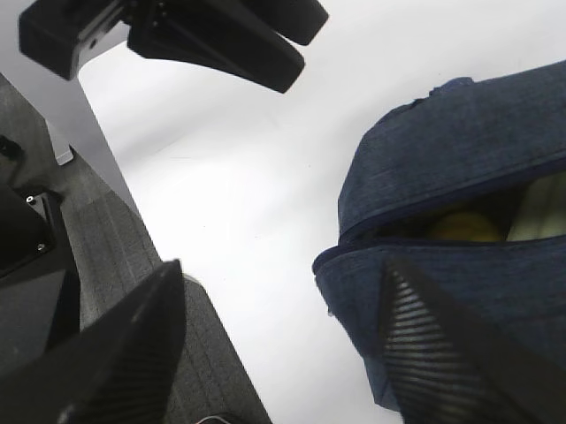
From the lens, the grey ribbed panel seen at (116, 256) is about 160 cm away.
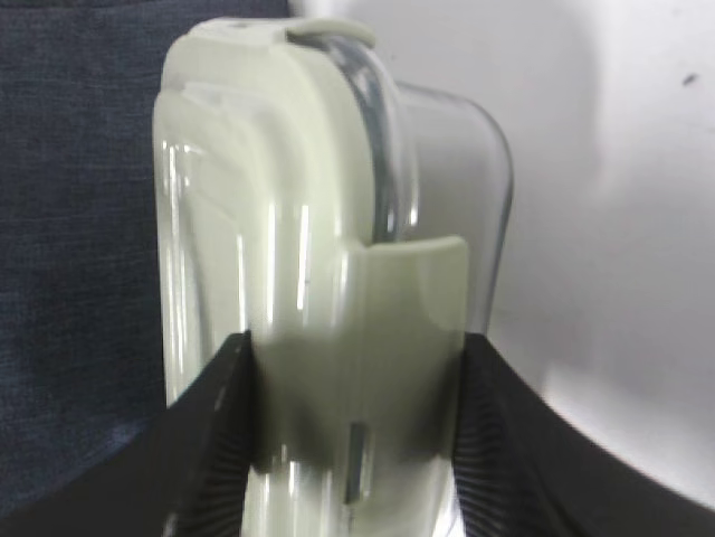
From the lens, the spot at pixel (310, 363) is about 9 cm away.
